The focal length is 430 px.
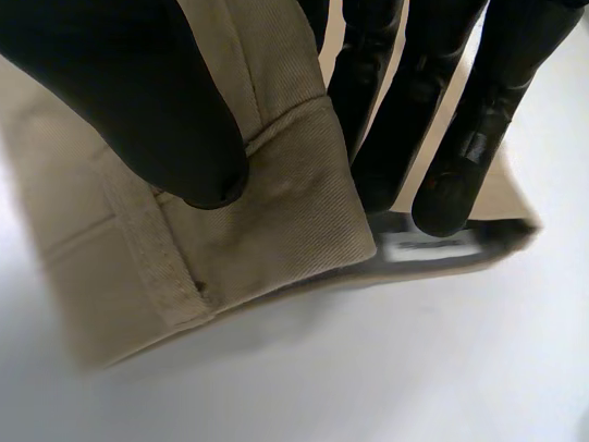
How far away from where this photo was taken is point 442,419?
0.212 metres

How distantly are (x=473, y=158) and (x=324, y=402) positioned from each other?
12.8 centimetres

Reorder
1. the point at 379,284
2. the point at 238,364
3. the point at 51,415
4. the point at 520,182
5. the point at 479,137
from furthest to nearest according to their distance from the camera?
1. the point at 520,182
2. the point at 379,284
3. the point at 238,364
4. the point at 51,415
5. the point at 479,137

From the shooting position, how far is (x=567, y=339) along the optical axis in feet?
0.924

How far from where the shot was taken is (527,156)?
0.356 meters

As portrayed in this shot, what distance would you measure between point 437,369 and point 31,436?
0.181 meters

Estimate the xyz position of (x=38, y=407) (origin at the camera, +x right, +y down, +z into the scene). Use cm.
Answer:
(-8.6, 6.3, 14.5)

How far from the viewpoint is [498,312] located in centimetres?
26.1

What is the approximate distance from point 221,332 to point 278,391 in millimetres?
35

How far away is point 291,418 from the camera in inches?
7.06

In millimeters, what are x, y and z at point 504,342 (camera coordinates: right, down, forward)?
(127, 74, 254)

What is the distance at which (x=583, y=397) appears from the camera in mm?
265

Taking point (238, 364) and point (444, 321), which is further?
point (444, 321)

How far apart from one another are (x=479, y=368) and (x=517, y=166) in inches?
7.20

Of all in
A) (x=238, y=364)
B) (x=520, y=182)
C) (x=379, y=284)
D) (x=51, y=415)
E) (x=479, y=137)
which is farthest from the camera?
(x=520, y=182)

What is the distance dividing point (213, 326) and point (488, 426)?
157mm

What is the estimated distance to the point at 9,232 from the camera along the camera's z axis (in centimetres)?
16.2

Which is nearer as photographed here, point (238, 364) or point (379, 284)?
point (238, 364)

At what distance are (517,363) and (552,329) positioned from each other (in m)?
0.049

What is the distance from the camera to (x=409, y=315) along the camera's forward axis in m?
0.229

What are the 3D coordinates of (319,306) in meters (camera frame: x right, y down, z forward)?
(0.012, 0.041, 0.206)

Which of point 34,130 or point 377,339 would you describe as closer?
point 34,130

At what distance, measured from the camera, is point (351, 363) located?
202 millimetres
